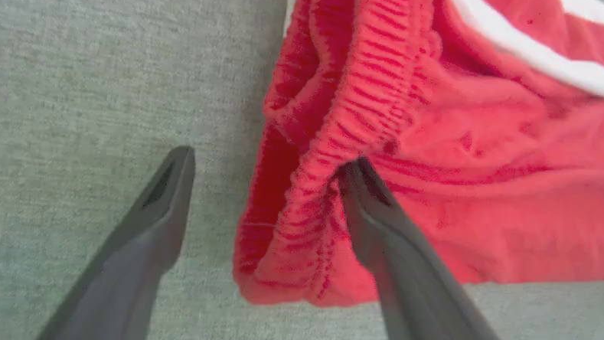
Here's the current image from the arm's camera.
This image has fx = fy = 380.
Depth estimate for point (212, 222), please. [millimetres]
126 mm
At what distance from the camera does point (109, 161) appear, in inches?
4.3 in
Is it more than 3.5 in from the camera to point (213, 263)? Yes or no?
yes
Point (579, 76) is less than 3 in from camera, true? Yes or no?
no
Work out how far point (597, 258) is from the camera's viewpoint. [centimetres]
21.3 cm
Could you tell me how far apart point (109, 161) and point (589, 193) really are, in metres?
0.225 m
